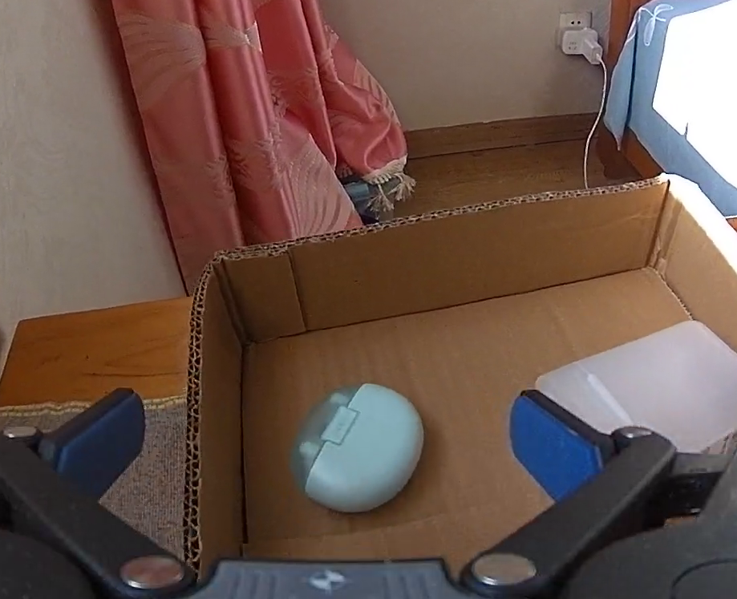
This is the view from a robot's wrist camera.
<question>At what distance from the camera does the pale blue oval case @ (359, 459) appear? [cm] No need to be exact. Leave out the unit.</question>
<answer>23</answer>
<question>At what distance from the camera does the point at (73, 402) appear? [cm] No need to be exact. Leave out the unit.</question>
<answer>30</answer>
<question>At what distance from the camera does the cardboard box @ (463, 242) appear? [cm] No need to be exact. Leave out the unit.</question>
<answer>29</answer>
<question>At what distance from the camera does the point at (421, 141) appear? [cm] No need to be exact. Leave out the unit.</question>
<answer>139</answer>
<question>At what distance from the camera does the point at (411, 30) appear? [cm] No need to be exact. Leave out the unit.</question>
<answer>120</answer>
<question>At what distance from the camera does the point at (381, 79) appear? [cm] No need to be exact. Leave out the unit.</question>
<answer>127</answer>
